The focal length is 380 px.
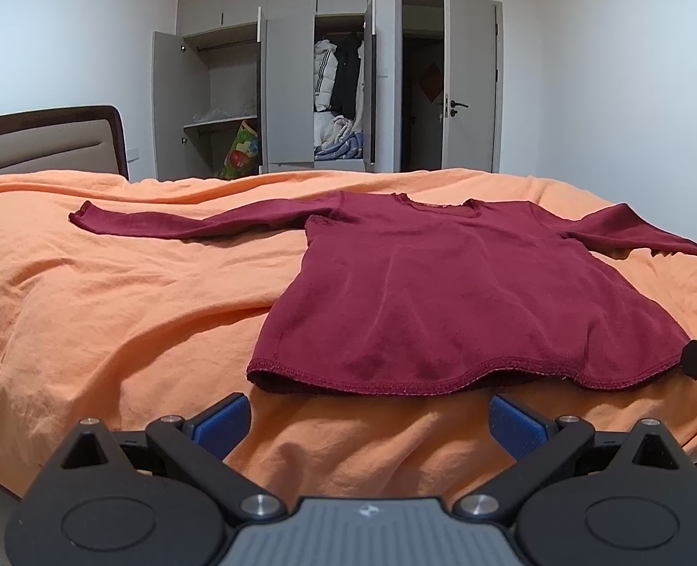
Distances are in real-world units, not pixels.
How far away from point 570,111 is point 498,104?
2.178 feet

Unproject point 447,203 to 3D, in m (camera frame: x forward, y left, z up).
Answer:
(0.702, -0.192, 0.157)

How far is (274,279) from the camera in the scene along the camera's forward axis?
352mm

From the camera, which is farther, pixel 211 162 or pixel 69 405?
pixel 211 162

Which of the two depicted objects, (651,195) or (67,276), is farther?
(651,195)

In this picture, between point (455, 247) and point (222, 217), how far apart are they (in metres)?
0.34

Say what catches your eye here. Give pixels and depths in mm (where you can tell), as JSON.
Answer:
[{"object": "open room door", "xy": [472, 74], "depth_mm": 2312}, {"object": "grey wardrobe", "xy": [286, 79], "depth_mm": 2691}, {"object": "orange bedspread", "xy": [115, 310], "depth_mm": 286}, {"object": "padded headboard", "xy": [40, 144]}, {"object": "dark red long-sleeved shirt", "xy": [447, 300], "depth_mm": 294}]

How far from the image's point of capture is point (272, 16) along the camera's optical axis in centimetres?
247.5

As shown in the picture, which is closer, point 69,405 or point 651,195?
point 69,405

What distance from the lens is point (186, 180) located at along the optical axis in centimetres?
92.8

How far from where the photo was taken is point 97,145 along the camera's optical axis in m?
1.70

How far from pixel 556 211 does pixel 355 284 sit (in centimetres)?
54.0

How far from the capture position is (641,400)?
0.665 feet

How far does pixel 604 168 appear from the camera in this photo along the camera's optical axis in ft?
5.94

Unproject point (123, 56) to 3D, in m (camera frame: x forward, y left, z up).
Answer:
(1.957, 1.635, 1.647)

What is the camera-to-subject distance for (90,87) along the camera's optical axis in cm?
173.0

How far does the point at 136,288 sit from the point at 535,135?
3.19 meters

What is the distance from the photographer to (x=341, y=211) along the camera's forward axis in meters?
0.55
